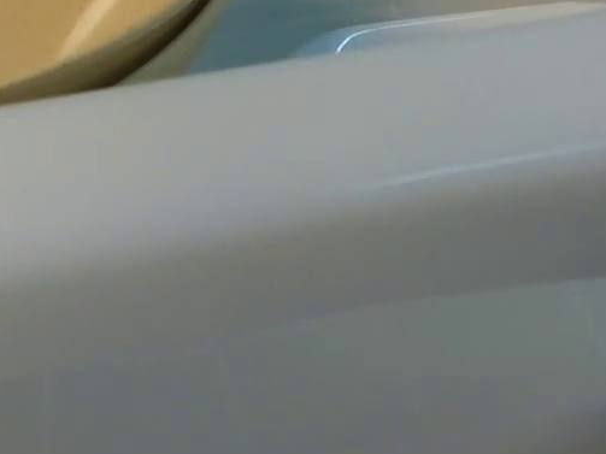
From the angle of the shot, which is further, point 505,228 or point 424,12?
point 424,12

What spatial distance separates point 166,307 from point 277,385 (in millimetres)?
53

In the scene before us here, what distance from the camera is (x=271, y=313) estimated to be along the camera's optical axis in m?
0.128

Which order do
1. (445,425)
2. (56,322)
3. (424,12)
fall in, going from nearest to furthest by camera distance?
(56,322) → (445,425) → (424,12)

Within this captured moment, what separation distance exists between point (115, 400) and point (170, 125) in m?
0.050

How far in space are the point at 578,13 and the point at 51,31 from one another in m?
0.250

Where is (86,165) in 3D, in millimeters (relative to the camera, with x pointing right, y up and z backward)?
(-25, 7, -126)

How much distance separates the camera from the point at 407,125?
0.130 metres

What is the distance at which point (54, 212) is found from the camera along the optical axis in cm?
12.1

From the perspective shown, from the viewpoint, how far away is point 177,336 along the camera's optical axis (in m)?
0.127

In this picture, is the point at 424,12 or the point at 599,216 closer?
the point at 599,216

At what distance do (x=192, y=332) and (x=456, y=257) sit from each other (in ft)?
0.107

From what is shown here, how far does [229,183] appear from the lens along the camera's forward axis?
0.405 ft

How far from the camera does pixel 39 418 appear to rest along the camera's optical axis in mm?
160

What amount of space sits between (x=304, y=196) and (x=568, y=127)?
0.034m

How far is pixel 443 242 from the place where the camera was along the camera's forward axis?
0.420 feet

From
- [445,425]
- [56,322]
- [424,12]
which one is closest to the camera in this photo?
[56,322]

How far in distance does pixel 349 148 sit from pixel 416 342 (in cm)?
5.5

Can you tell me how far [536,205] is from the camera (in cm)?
12.9

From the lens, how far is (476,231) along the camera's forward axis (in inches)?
5.06

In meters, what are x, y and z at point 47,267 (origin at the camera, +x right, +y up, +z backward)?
(-0.027, -0.004, -0.118)

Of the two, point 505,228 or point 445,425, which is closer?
point 505,228

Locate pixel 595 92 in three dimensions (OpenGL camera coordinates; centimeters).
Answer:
(3.6, 1.7, -13.4)
